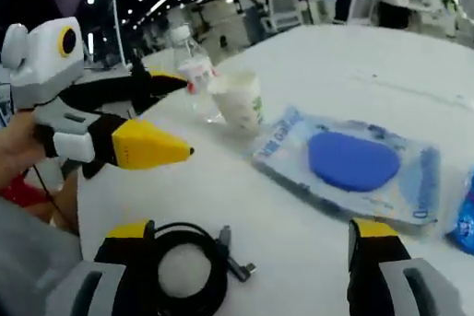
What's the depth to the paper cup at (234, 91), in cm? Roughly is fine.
Somewhere near 23 cm.
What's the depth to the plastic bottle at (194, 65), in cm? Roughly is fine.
Somewhere near 28 cm.
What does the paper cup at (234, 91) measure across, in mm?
Best guess: 57 mm.
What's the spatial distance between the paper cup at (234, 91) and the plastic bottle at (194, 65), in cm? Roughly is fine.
About 10 cm, straight-line.
